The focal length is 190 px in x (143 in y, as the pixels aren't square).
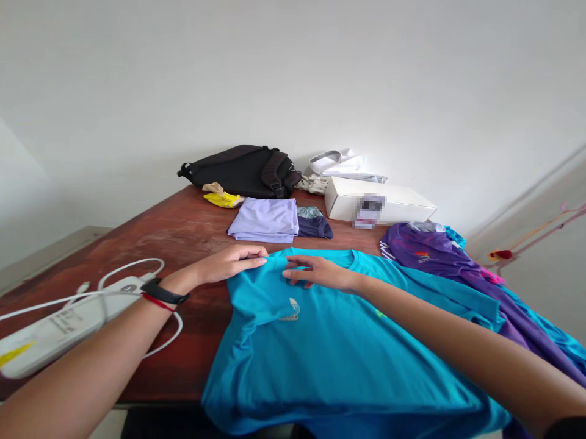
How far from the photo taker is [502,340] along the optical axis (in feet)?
0.725

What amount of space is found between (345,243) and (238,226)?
30.3 cm

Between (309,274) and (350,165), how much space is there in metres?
0.761

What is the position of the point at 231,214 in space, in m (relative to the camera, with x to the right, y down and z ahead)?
(-0.191, -0.020, 0.609)

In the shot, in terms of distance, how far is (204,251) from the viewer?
0.461 meters

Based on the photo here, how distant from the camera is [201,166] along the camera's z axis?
2.320ft

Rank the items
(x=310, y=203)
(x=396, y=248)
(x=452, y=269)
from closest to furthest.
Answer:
(x=452, y=269)
(x=396, y=248)
(x=310, y=203)

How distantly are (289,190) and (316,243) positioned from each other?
28.2cm

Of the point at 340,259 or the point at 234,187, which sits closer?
the point at 340,259

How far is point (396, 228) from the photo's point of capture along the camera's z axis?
0.591 metres

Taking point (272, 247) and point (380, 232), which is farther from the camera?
point (380, 232)

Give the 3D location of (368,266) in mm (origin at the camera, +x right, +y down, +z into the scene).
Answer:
(188, 154, 457)

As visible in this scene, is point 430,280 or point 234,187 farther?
point 234,187

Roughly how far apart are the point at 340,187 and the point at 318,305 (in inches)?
18.71

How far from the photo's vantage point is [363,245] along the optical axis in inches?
20.82

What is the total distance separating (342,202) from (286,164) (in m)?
0.368

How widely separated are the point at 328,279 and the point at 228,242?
11.47 inches

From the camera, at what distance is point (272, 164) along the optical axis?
0.778 m

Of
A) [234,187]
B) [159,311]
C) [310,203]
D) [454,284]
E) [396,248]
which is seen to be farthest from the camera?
[310,203]

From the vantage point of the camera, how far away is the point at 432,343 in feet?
0.835

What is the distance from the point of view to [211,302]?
35.0cm

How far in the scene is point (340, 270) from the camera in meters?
0.316

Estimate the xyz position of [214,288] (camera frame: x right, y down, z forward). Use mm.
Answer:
(-148, 175, 374)
